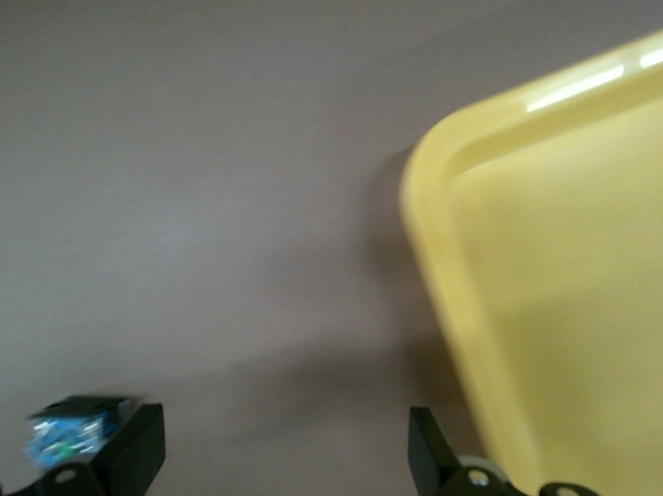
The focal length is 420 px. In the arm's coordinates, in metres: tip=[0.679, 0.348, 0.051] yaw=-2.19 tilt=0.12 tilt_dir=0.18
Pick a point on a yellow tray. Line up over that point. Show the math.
Yellow tray: at (535, 187)
Spot straight below the gripper: (305, 373)
Error right in the image ≈ 0.114 m
Error up in the image ≈ 0.093 m
Image right, in the arm's axes = (cos(yaw), sin(yaw)) = (cos(-2.19), sin(-2.19)) = (-0.580, -0.814)
Image up, in the arm's axes = (-sin(yaw), cos(yaw)) = (0.814, -0.580)
Move = error right × image right + error up × image up = 0.114 × (-0.580, -0.814) + 0.093 × (0.814, -0.580) = (0.010, -0.147) m
New position = tip + move = (0.679, 0.348) + (0.010, -0.147) = (0.689, 0.201) m
Length of the move = √(0.010² + (-0.147)²) = 0.147 m
Already lined up (within 0.02 m)? 0.147 ≥ 0.02, so no
